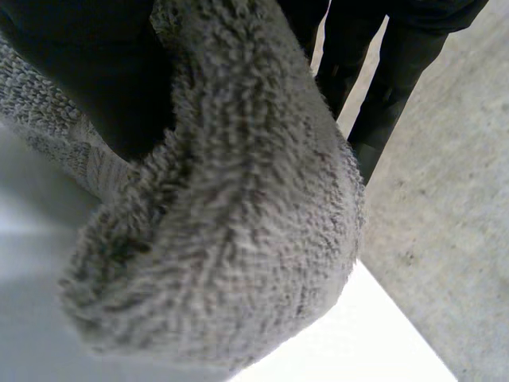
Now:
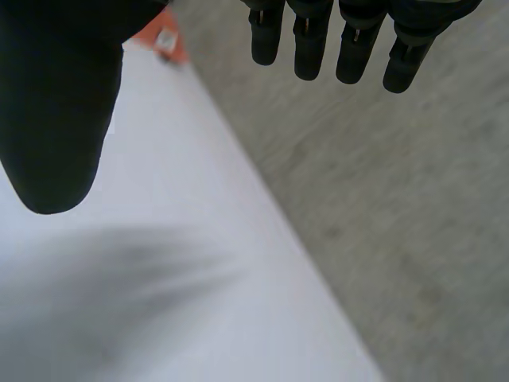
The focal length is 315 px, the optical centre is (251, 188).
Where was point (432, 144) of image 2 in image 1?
out of view
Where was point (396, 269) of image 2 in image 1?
[493, 296]
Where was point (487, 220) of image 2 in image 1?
out of view
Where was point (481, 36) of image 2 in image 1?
out of view
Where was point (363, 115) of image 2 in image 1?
[428, 125]
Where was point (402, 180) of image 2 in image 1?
[486, 193]
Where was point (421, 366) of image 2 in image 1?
out of view
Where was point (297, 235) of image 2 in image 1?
[365, 265]
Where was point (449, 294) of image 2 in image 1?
out of view
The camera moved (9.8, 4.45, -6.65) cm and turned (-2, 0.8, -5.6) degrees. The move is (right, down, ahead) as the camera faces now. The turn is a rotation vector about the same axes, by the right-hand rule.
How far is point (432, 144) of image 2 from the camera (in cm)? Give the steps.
Match in image 1: out of view, so can't triangulate
Estimated depth ≈ 57.4 cm
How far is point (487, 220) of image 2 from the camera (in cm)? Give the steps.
Match in image 1: out of view, so can't triangulate
Estimated depth ≈ 52.7 cm
